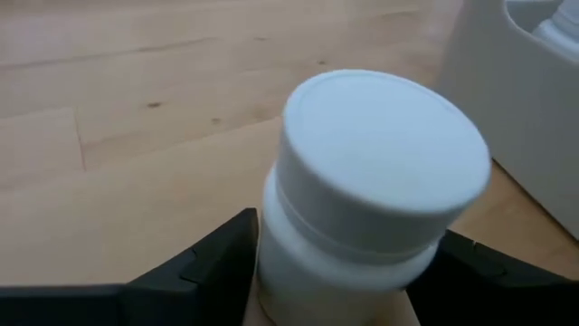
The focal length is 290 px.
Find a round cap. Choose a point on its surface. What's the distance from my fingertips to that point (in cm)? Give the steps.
Where the fingertips would meet: at (319, 217), depth ≈ 11.0 cm
Round cap: at (384, 149), depth ≈ 5.7 cm
Forward = object depth - fingertip depth = 5.7 - 11.0 = -5.3 cm
Right of the fingertips ≈ 0.8 cm
Down from the fingertips ≈ -2.2 cm
Straight-line distance = √(forward² + right² + down²) = √((-5.3)² + 0.8² + (-2.2)²) = 5.8 cm
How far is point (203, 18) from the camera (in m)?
0.204
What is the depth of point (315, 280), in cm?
6.5
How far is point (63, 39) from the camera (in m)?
0.167
